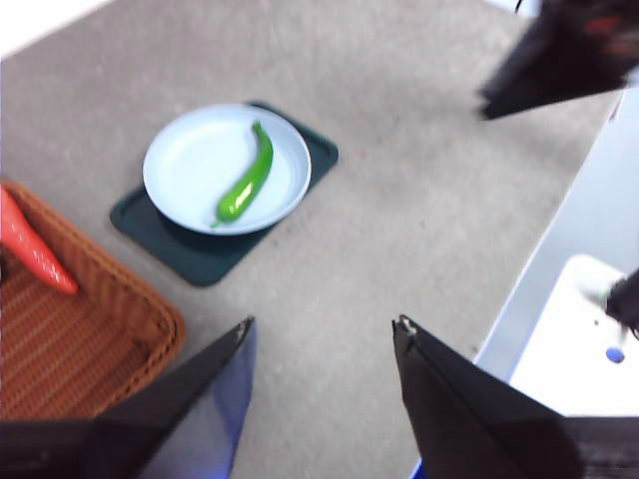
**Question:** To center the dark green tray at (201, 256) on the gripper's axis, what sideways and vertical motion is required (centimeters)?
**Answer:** 14.4 to the left, 12.7 down

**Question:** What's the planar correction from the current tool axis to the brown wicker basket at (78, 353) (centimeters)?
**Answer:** 24.1 to the left, 18.6 down

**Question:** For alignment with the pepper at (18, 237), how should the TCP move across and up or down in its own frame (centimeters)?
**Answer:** 30.6 to the left, 8.4 down

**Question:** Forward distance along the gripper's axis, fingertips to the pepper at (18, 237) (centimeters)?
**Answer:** 31.0

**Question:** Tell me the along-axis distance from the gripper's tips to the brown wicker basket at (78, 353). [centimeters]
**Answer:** 26.1

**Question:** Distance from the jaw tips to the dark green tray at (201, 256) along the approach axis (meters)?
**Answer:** 0.363

